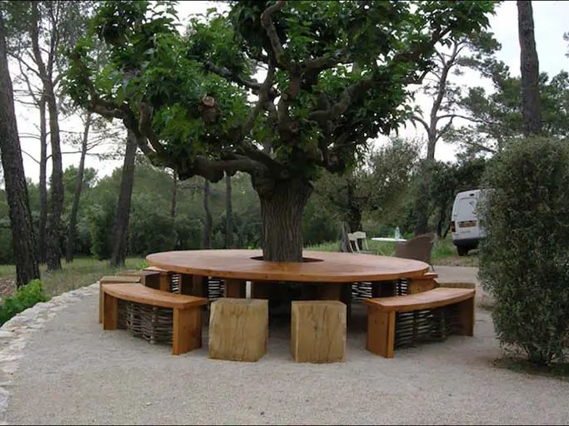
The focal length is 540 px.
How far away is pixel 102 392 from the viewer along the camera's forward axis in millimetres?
3107

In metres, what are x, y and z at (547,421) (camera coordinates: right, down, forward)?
(1.39, 1.10, 2.85)

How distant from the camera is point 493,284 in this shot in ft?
12.5

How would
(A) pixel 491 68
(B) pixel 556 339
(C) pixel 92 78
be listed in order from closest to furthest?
(B) pixel 556 339 < (C) pixel 92 78 < (A) pixel 491 68

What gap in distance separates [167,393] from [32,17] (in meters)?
14.0

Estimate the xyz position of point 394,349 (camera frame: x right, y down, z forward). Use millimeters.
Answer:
(902, 1117, 4415)

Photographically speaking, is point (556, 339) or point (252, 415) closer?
point (252, 415)

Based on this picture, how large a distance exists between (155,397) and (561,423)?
219cm

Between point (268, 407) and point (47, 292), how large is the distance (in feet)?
19.3

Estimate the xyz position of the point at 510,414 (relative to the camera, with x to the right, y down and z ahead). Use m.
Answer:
(1.22, 1.09, 2.91)

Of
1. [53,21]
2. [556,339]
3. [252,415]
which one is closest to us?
[252,415]

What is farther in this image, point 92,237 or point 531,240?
point 92,237

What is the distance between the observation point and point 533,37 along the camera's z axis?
869cm

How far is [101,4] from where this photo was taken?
4.72m

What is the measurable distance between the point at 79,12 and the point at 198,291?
35.3 ft

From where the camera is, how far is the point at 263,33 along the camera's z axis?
4445 millimetres

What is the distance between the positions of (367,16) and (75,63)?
267cm

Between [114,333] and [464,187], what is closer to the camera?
[114,333]

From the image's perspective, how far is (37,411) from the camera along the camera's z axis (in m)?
2.82

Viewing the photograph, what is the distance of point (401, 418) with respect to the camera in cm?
280

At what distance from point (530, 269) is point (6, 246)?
2614 centimetres

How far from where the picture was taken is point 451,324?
5.07 metres

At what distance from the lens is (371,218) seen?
15854 millimetres
